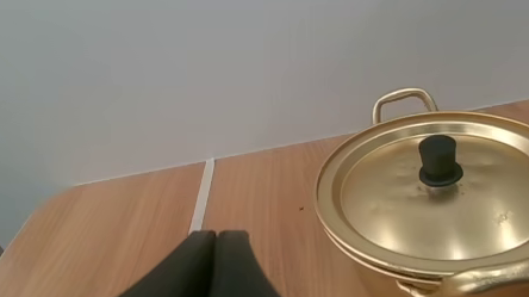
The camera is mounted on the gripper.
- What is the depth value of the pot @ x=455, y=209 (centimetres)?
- about 27.8 cm
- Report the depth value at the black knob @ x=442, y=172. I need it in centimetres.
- about 29.6 cm
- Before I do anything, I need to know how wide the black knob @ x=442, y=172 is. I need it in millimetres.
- about 20 mm
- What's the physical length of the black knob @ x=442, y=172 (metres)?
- about 0.033 m
